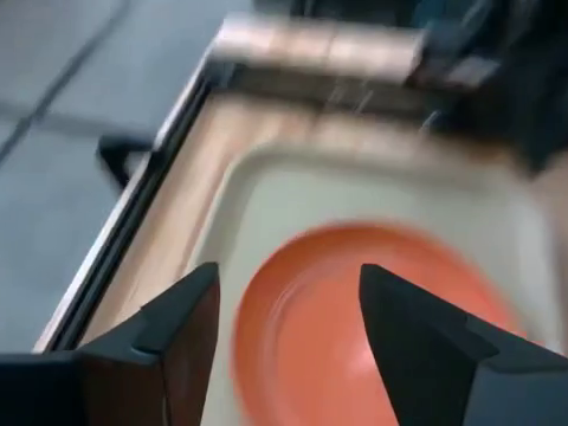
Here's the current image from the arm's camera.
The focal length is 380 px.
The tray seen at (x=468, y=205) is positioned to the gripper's right.
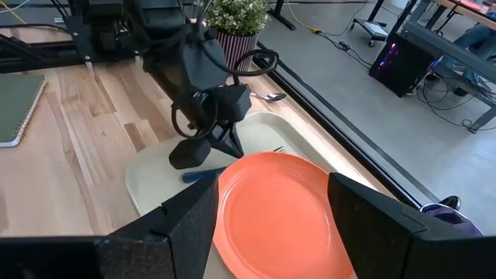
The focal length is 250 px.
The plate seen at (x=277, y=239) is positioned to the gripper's right.
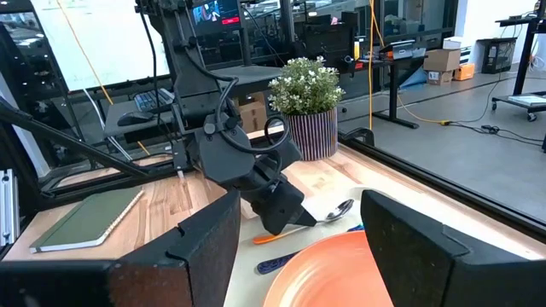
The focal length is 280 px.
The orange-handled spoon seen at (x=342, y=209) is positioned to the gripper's right.
